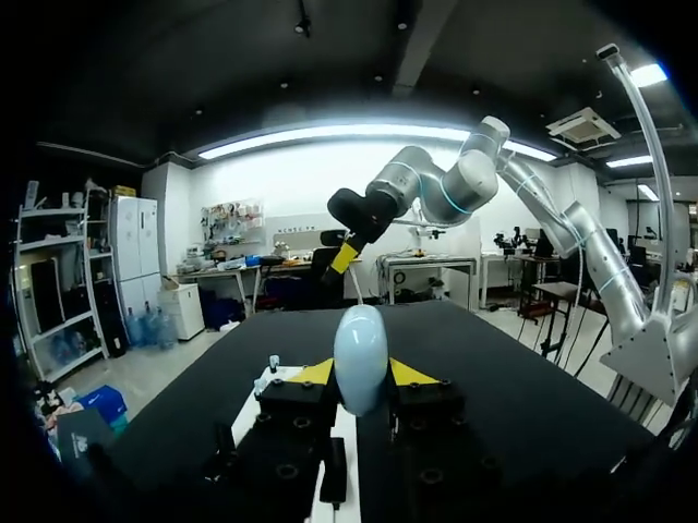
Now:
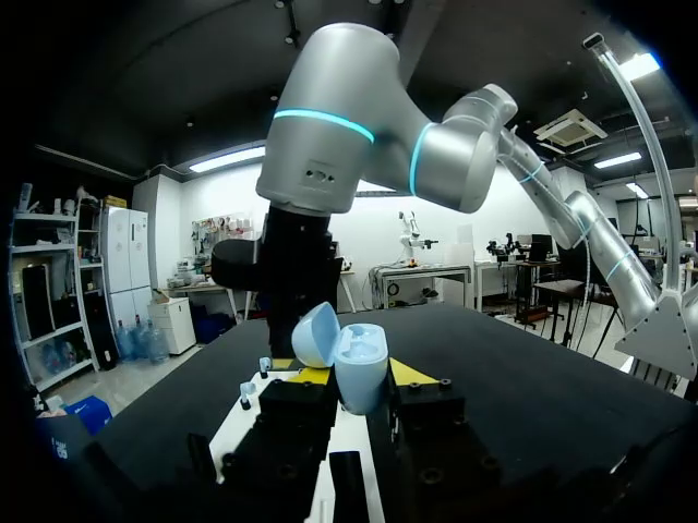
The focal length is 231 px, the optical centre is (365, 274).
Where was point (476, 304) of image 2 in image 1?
[480, 295]
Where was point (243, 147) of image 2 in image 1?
[253, 134]
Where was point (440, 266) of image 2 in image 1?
[446, 257]
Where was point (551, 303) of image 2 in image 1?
[553, 300]
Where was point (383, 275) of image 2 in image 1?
[390, 264]
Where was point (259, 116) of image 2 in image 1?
[268, 103]
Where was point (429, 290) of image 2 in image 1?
[435, 279]
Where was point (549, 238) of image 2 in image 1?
hidden
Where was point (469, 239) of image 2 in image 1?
[476, 231]
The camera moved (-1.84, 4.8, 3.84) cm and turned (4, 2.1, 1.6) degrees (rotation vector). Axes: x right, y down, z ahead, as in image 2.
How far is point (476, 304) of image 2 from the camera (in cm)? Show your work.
In image 1: (480, 295)
Lens distortion: too large to triangulate
Estimated depth ≈ 294.7 cm
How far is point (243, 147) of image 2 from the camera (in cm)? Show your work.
In image 1: (253, 134)
Lens distortion: too large to triangulate
Estimated depth ≈ 250.3 cm
